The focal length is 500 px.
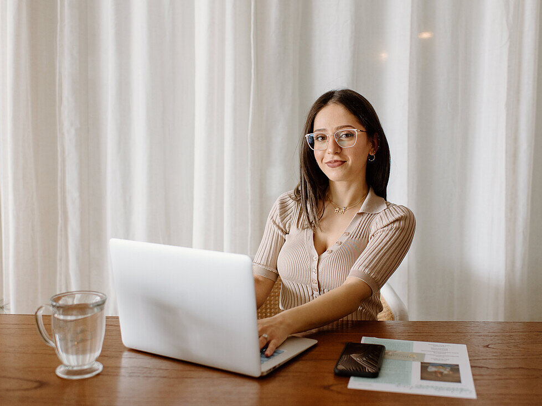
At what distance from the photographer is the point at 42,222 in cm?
233

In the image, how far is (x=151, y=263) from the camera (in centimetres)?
99

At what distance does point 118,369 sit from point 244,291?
31 centimetres

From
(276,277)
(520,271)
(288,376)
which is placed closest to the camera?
(288,376)

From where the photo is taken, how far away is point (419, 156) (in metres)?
2.21

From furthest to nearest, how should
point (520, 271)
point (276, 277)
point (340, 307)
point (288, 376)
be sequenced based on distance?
1. point (520, 271)
2. point (276, 277)
3. point (340, 307)
4. point (288, 376)

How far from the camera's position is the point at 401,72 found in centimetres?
217

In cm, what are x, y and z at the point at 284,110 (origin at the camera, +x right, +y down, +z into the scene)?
(6, -41, 222)

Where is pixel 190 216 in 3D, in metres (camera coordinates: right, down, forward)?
(-0.37, 0.06, 2.35)

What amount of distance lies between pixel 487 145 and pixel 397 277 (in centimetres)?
70

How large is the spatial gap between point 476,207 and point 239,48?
1.26 metres

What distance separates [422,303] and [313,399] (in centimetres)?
155

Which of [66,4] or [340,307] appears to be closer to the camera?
[340,307]

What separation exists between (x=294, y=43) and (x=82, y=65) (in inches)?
38.0

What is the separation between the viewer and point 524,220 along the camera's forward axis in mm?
2140

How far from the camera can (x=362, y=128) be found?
1.61 metres

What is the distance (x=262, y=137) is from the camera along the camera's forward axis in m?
2.25

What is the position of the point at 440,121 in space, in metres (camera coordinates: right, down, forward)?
(0.75, -0.36, 2.20)

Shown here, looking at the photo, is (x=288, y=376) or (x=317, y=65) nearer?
(x=288, y=376)

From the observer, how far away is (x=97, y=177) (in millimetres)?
2355

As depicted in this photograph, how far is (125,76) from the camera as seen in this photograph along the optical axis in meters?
2.29

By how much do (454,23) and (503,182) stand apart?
28.4 inches
